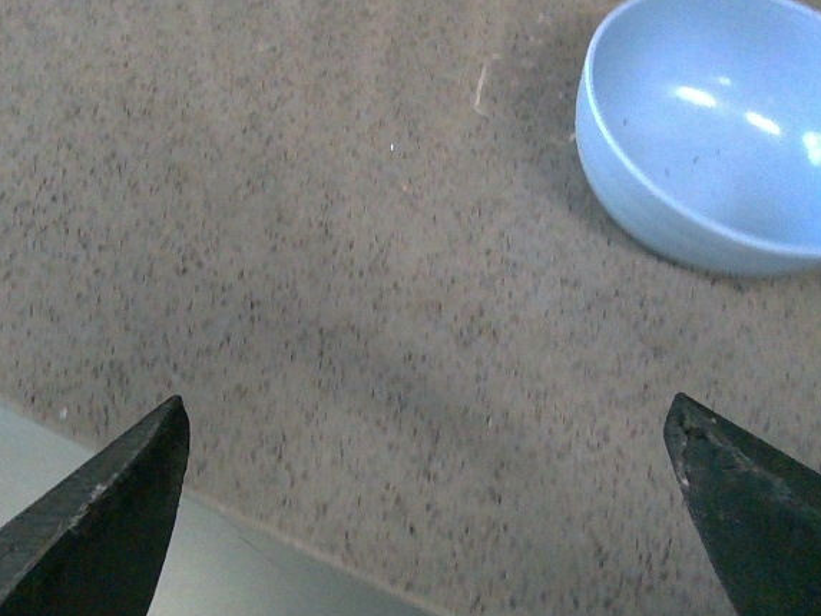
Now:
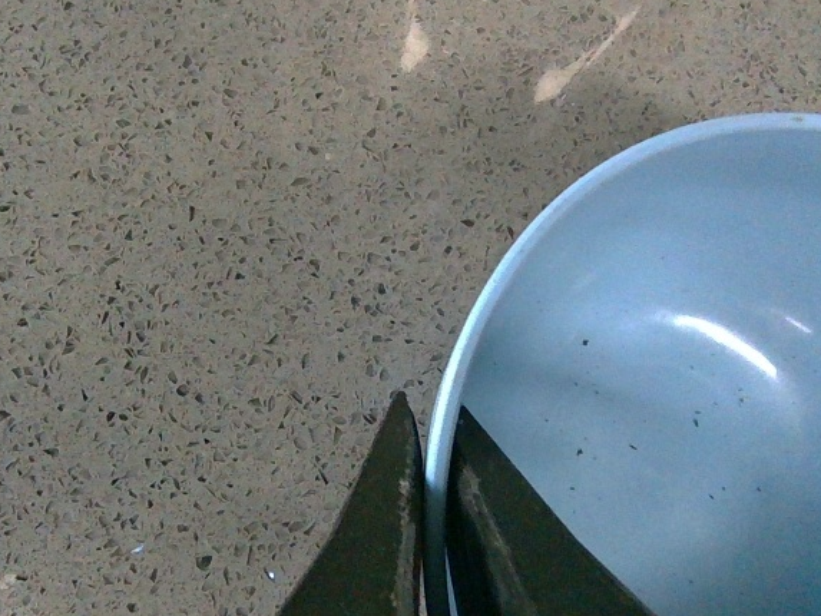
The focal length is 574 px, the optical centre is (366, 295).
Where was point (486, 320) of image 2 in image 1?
[601, 38]
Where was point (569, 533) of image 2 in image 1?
on the gripper
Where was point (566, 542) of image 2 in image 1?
on the gripper
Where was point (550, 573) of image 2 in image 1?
on the gripper
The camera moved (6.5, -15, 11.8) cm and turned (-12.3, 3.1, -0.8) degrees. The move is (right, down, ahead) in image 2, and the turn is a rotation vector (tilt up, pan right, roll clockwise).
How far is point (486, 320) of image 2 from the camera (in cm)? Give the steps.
Same point in image 1: (601, 38)
Lens distortion: small
Without the rotation = (601, 38) rotated by (12.3, -3.1, 0.8) degrees = (598, -117)
Disparity in y = -117 - 320 = -437 px
Pixels from centre = -117 - 295 = -412 px
Depth = (focal length * move down - pixels from centre * move ahead) / disparity = (574 * (-15) - (-412) * 11.8) / (-437) = (-8610 - (-4861.6)) / (-437) = -3748.4 / (-437) = 8.6 cm
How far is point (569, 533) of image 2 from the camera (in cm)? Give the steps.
Same point in image 1: it moves with the camera, so can't triangulate
Depth by eye ~ 6.8 cm
